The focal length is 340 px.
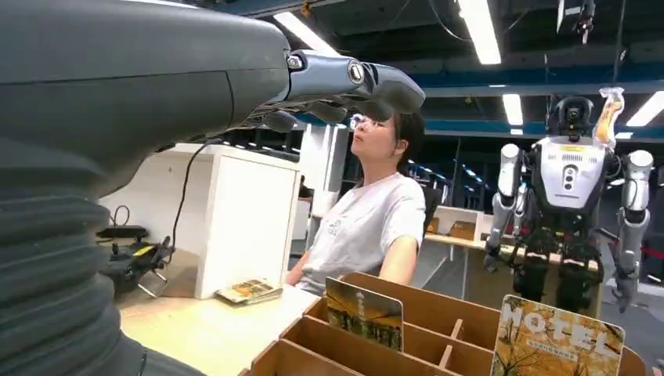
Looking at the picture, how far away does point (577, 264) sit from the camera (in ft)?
5.860

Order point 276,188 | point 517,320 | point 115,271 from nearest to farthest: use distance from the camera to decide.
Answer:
point 517,320, point 115,271, point 276,188

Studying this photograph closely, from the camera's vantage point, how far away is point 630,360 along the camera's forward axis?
194 millimetres

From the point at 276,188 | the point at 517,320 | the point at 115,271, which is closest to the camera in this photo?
the point at 517,320

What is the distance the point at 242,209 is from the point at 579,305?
6.676 feet

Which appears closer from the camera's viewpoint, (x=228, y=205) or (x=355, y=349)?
(x=355, y=349)

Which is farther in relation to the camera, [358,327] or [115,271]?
[115,271]

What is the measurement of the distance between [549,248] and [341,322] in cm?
207.0

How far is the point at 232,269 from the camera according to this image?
1.938 ft

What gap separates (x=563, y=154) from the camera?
1791 mm

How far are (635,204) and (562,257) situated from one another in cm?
41.7

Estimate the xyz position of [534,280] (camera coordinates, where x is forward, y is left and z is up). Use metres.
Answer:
(1.910, -1.151, -0.506)

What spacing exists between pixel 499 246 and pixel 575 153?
0.647 m

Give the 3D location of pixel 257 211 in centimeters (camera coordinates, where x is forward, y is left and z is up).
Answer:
(62.9, 13.5, -3.8)

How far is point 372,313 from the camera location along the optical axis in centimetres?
21.3

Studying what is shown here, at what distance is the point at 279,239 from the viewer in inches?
26.77

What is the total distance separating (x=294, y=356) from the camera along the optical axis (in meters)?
0.218

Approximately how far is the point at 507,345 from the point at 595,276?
2.060 meters

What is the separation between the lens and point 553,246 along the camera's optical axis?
1883 mm

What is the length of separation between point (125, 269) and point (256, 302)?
8.02 inches

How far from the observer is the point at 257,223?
63.1cm

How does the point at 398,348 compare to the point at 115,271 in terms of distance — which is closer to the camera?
the point at 398,348

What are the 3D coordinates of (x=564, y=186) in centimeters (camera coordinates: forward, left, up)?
(176.9, -122.6, 1.9)
